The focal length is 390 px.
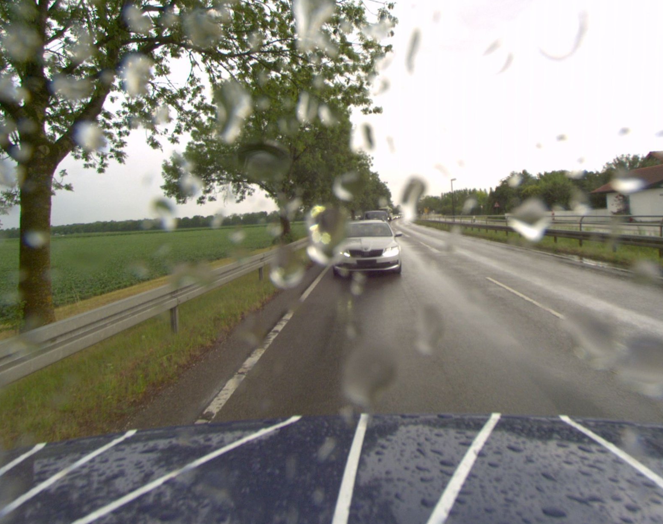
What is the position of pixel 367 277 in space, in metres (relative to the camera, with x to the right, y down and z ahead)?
(1.06, 0.40, 11.03)

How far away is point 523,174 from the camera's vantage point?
61095mm

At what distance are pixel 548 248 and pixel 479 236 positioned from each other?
32.0ft

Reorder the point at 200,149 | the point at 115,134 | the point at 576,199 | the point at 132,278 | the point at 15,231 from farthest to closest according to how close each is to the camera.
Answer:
1. the point at 576,199
2. the point at 200,149
3. the point at 132,278
4. the point at 115,134
5. the point at 15,231

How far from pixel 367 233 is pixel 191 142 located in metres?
16.1

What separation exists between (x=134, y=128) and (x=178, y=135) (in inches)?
70.1

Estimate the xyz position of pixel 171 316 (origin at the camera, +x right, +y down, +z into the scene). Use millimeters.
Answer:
(-1945, 644, 5103)

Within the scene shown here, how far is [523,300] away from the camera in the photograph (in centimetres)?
710

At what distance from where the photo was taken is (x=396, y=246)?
1048 cm

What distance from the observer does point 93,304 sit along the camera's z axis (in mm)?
14554

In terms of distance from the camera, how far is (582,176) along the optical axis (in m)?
59.6

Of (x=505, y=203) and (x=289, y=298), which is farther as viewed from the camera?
(x=505, y=203)

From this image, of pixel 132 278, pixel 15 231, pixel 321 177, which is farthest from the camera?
pixel 321 177

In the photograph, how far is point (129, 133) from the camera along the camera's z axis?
40.7 feet

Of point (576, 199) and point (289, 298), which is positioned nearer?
point (289, 298)

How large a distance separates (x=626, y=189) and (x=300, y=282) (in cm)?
3239

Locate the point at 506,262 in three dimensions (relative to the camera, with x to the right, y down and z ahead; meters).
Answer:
(5.72, 0.00, 12.19)

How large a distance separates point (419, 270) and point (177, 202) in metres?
18.0

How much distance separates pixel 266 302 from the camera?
301 inches

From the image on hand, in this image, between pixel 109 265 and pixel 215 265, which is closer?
pixel 215 265

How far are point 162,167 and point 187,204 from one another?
2.62 m

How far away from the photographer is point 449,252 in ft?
51.5

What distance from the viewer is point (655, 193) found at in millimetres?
27516
